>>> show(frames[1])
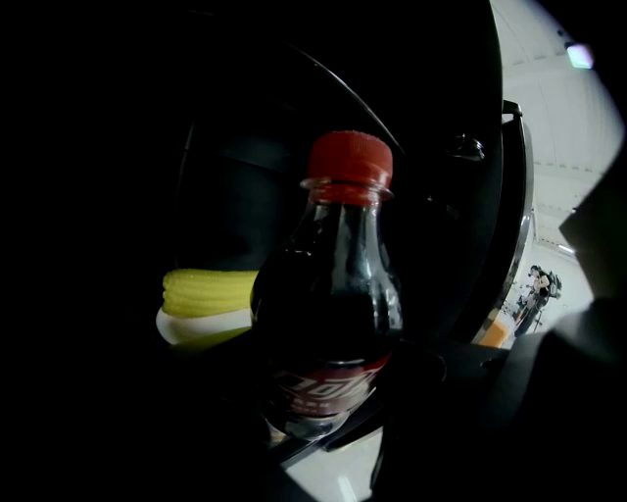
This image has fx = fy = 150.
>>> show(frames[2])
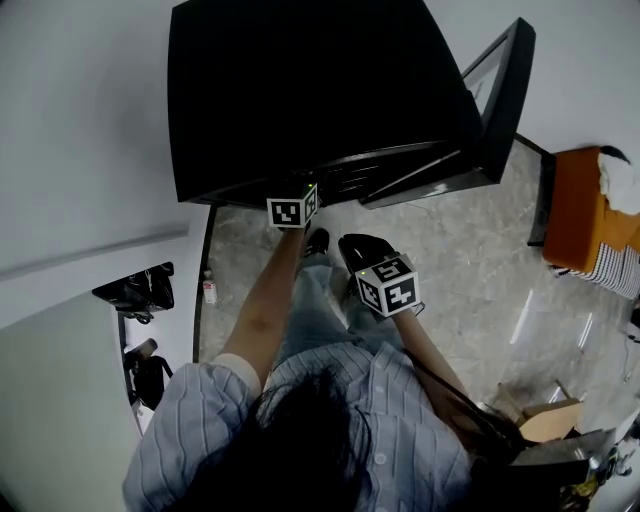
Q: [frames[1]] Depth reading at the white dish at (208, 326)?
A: Roughly 117 mm from the viewpoint.
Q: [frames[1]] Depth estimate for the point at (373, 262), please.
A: 80 mm, roughly.
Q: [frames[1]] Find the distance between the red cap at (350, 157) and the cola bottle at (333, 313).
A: They're about 82 mm apart.
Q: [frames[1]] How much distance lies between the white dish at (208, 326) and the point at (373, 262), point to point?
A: 156 mm
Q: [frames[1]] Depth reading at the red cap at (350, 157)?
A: Maybe 71 mm.
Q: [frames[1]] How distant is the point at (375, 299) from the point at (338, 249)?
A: Close to 34 mm.
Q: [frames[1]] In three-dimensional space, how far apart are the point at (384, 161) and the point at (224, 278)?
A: About 184 mm, straight-line.
